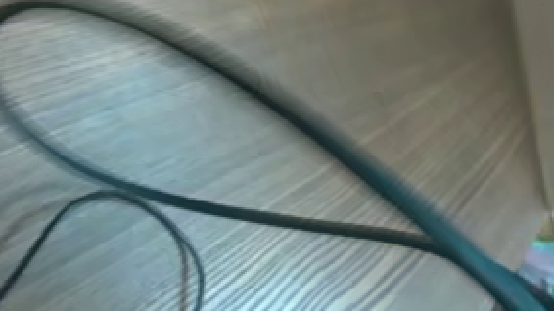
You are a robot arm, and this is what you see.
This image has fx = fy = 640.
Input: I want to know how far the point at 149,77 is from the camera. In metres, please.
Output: 0.372 metres
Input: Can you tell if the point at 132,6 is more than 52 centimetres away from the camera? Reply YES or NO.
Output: NO
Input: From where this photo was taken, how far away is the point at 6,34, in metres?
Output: 0.305 metres
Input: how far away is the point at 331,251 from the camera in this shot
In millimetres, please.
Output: 503 millimetres
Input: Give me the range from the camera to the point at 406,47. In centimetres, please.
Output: 62.7 centimetres
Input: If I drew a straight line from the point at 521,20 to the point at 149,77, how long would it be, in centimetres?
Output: 68.2 centimetres
